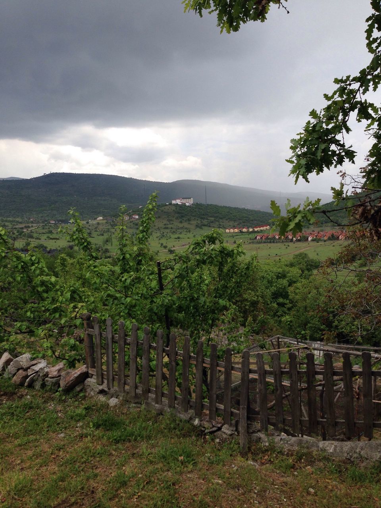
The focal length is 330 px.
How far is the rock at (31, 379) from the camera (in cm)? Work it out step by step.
Opposite edges: (34, 372), (27, 387)
Real size ≈ 36.9 cm
Size in pixels = √((34 - 27)² + (387 - 372)²) = 17 px
Depth = focal length · real size / size in pixels = 330 · 36.9 / 17 = 716.3 cm
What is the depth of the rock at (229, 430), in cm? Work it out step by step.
Opposite edges: (221, 428), (237, 433)
Real size ≈ 27.6 cm
Size in pixels = √((237 - 221)² + (433 - 428)²) = 17 px
Depth = focal length · real size / size in pixels = 330 · 27.6 / 17 = 535.8 cm
